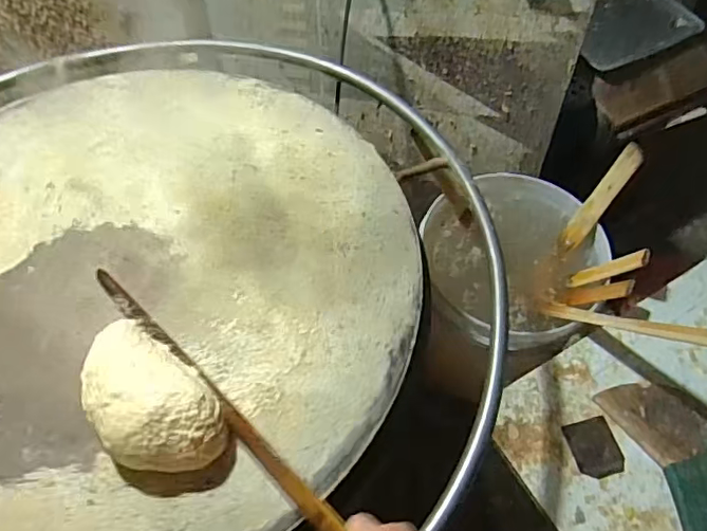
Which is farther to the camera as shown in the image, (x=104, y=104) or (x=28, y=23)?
(x=28, y=23)

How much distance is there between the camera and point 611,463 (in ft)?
2.30

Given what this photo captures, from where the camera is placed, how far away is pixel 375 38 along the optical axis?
0.95 m

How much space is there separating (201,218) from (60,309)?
0.17 meters

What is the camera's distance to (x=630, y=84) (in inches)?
49.74

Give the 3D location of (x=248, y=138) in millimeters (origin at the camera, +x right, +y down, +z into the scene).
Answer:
(-128, -157, 738)

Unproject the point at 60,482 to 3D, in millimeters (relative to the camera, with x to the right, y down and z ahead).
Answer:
(-250, 186, 525)

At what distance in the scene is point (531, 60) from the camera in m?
0.92

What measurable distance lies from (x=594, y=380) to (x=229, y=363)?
1.556ft

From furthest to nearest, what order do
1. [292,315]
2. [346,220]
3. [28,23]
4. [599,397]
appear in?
[28,23] → [599,397] → [346,220] → [292,315]

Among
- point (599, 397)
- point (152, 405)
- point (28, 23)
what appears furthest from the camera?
point (28, 23)

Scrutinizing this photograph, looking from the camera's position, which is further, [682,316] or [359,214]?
[682,316]

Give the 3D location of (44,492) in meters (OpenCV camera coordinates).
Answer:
(-0.261, 0.192, 0.521)

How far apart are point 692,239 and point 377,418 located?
5.122 feet

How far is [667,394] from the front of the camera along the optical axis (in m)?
0.73

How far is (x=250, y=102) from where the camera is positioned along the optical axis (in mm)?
782

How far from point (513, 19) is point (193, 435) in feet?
2.43

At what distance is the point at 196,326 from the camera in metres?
0.60

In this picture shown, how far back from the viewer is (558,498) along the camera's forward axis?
67.3 centimetres

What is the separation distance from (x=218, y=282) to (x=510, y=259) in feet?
1.67

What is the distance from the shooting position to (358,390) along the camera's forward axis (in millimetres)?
559

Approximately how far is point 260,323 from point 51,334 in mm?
202
